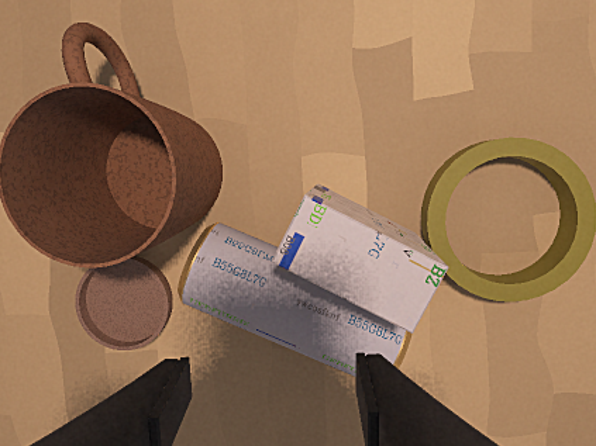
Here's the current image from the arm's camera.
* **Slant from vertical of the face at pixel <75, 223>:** 2°
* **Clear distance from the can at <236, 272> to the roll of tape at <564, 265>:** 2.8 centimetres
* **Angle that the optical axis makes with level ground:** 81°
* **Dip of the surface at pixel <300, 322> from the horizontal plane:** 4°
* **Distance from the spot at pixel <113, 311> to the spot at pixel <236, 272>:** 11.4 centimetres
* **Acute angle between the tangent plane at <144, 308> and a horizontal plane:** 0°
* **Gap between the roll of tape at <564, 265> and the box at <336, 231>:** 0.5 centimetres
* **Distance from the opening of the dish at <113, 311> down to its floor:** 0.8 centimetres
